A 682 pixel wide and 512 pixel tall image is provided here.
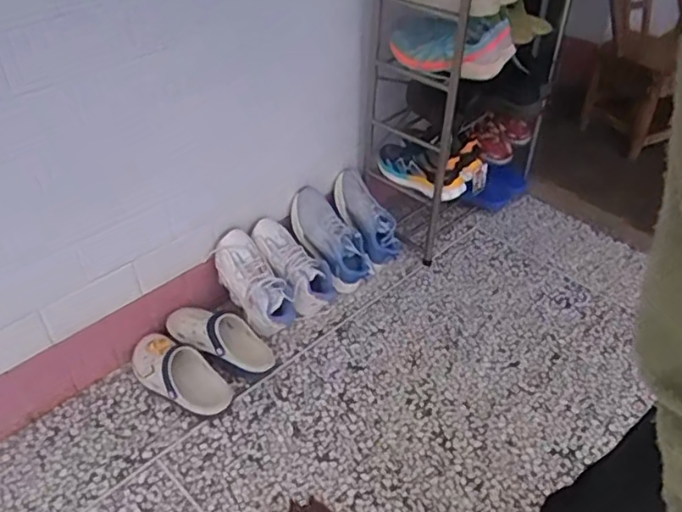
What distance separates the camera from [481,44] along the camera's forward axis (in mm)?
1996

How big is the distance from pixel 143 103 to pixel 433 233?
1.268m

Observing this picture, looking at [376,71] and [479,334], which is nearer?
[479,334]

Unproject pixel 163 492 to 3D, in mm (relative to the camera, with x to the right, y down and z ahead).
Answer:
(-405, 539, 1396)

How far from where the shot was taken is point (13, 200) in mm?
1412

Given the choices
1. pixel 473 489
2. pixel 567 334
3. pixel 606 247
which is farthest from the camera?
pixel 606 247

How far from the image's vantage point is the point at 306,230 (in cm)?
205.2

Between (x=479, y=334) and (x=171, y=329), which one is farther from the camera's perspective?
(x=479, y=334)

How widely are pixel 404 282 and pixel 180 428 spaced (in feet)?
3.051

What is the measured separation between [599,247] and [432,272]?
0.887 metres

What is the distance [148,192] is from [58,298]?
352 millimetres

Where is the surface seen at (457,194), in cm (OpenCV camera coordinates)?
(41.1, -21.7, 216.0)

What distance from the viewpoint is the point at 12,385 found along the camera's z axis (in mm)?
1541

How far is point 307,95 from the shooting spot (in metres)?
2.115

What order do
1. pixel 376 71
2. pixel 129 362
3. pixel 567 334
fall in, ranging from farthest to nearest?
1. pixel 376 71
2. pixel 567 334
3. pixel 129 362

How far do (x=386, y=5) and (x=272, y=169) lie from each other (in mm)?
742

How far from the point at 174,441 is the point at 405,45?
147.2 centimetres

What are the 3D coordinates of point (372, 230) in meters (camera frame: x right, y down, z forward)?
(0.108, -0.085, 2.093)

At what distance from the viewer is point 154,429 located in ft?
5.110

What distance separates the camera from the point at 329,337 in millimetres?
1846

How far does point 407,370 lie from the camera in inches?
68.25

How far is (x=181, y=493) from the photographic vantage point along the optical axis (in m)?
1.390

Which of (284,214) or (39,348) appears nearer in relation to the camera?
(39,348)
